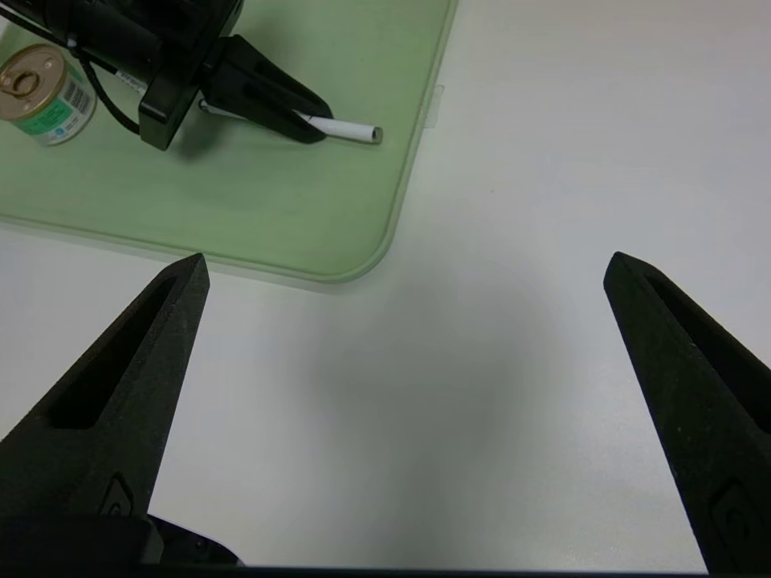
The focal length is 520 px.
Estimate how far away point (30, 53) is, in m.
0.380
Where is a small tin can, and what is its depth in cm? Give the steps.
Location: (39, 93)
Edge pixels: (6, 61), (77, 132)
Span in the image = √((77 - 6)² + (132 - 61)²) = 100 px
Real span ≈ 7.4 cm
Depth = focal length · real span / span in the image = 520 · 7.4 / 100 = 38.5 cm
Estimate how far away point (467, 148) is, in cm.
29.8
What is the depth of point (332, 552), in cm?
25.0
